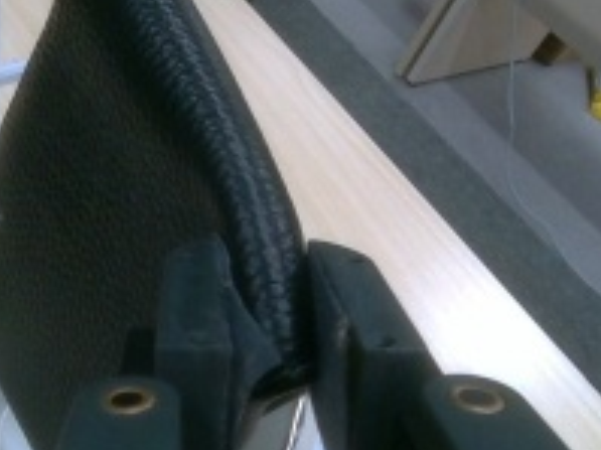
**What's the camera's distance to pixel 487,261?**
145.5 cm

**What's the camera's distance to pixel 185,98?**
12.3 cm

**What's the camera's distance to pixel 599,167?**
187.6 cm

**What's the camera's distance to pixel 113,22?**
13.8 cm

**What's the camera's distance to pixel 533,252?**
153.2 cm

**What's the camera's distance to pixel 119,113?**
13.8 cm

